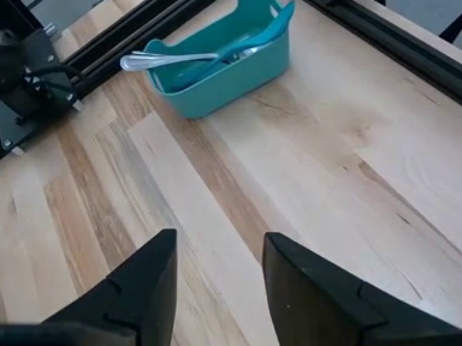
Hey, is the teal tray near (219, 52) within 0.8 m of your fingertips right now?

Yep.

